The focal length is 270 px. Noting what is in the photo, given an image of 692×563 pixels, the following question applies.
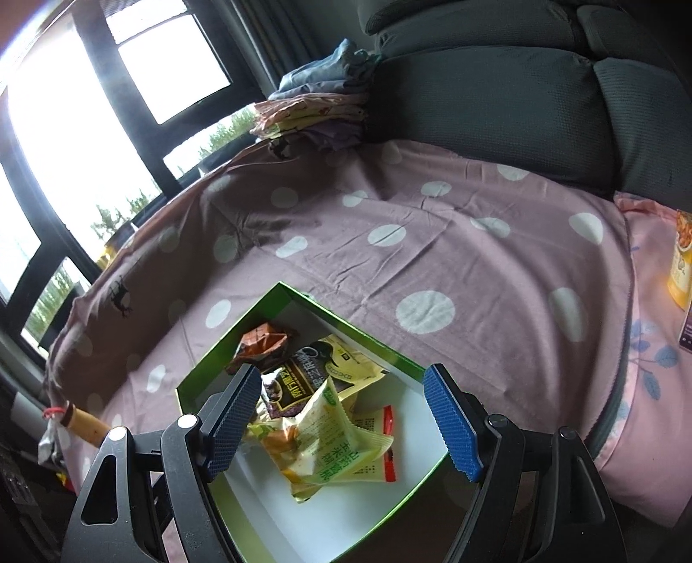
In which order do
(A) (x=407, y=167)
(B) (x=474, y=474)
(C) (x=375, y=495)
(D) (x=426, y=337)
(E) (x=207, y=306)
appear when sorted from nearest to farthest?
(B) (x=474, y=474), (C) (x=375, y=495), (D) (x=426, y=337), (E) (x=207, y=306), (A) (x=407, y=167)

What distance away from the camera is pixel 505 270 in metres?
0.293

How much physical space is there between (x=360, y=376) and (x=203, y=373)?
0.657 ft

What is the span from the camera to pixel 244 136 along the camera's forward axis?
121.3 centimetres

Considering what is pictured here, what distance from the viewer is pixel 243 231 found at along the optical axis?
58.0 cm

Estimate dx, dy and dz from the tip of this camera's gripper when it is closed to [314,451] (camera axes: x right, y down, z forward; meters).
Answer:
(-0.022, 0.073, 0.037)

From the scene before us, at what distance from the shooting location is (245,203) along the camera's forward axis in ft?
1.950

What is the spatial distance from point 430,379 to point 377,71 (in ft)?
2.838

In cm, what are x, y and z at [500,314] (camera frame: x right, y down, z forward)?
(17.1, 2.0, 25.6)

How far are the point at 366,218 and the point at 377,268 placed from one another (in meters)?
0.168

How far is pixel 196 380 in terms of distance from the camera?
11.42 inches

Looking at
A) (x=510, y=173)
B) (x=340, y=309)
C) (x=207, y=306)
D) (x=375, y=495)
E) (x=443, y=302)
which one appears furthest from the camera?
(x=207, y=306)

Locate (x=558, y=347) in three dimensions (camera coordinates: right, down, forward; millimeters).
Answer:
(214, 51, 200)

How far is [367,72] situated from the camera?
1.893ft

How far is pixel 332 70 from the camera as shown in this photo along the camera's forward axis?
0.539 metres

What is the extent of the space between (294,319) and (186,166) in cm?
122.5

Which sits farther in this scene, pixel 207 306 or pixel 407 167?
pixel 407 167

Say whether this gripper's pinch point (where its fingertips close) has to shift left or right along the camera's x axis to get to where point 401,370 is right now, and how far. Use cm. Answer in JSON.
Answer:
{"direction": "right", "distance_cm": 4.7}

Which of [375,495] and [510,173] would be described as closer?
[375,495]

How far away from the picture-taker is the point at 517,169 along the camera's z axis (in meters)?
0.397

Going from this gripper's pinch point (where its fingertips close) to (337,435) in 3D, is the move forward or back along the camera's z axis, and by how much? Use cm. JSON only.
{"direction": "forward", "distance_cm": 4.2}

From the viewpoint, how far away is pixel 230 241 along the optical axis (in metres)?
0.581

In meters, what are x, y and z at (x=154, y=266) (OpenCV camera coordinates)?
(-0.474, -0.074, 0.543)

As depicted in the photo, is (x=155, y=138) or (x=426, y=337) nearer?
(x=426, y=337)

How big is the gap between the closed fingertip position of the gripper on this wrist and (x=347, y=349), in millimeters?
145

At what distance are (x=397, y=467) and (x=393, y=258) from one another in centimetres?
28.7

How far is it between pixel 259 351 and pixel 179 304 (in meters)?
0.438
